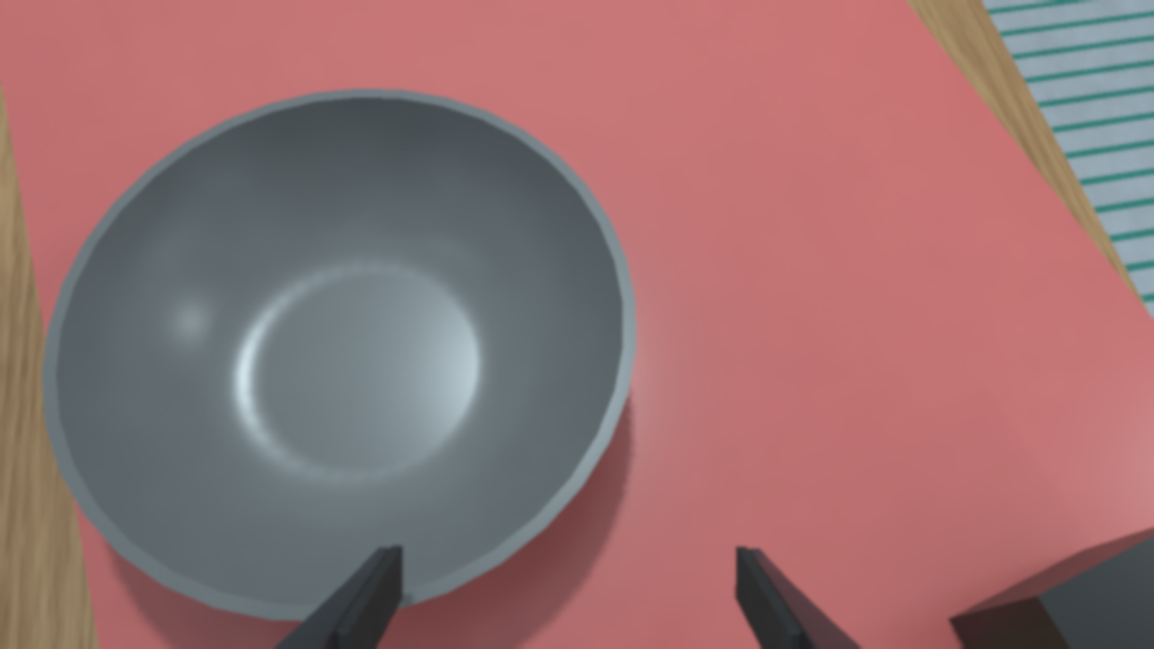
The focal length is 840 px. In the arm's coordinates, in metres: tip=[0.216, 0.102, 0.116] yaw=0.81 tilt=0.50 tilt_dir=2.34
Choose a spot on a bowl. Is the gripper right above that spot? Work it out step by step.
Bowl: at (338, 350)
Where the gripper would land: (564, 603)
Offset right in the image ≈ -0.060 m
Offset up in the image ≈ 0.063 m
Image right, in the arm's axes = (cos(yaw), sin(yaw)) = (cos(0.81), sin(0.81)) = (0.689, 0.724)
Image up, in the arm's axes = (-sin(yaw), cos(yaw)) = (-0.724, 0.689)
Move = offset right · image right + offset up · image up = -0.060 · (0.689, 0.724) + 0.063 · (-0.724, 0.689) = (-0.087, 0.000) m
Target = tip + move = (0.216, 0.102) + (-0.087, 0.000) = (0.129, 0.102) m
Length of the move = √((-0.087)² + 0.000²) = 0.087 m
Lined up (within 0.02 m)? 0.087 ≥ 0.02, so no
